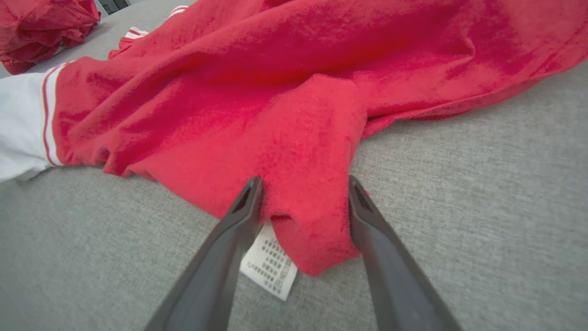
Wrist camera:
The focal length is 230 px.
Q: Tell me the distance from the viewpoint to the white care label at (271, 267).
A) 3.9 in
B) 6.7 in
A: A
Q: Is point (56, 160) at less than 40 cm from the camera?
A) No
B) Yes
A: B
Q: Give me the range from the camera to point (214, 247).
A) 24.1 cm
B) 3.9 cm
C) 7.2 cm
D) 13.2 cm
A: C
